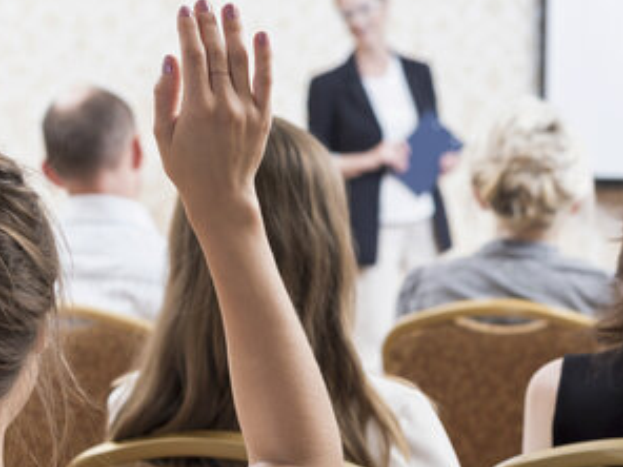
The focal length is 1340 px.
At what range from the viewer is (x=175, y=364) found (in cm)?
183

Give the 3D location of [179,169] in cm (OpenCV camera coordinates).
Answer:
(-10, -5, 99)

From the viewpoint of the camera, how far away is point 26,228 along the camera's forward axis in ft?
3.77

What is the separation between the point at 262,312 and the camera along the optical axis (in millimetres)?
1033

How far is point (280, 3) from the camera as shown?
6.07 meters

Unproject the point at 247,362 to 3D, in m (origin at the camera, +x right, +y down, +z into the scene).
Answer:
(-0.05, 0.10, 1.04)

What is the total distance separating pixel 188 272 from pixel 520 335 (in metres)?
0.94

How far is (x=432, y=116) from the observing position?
5120mm

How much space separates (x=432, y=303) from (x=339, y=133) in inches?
96.0

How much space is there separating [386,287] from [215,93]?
4.53m

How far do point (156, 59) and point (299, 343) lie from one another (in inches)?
208

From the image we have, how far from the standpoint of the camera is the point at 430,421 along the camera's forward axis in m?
1.88

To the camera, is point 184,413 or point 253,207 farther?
point 184,413

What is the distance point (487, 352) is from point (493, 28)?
11.7 feet

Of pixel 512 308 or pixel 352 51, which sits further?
pixel 352 51

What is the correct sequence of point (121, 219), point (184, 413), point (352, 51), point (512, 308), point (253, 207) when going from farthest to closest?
1. point (352, 51)
2. point (121, 219)
3. point (512, 308)
4. point (184, 413)
5. point (253, 207)

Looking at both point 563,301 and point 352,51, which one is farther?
point 352,51

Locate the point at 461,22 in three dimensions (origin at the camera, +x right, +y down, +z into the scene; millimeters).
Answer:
(673, -946, 5991)

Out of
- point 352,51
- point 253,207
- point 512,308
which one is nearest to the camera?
point 253,207

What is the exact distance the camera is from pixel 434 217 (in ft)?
18.1

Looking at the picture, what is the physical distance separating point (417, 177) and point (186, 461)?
354 centimetres

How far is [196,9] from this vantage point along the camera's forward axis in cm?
94

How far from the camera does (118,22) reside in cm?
615
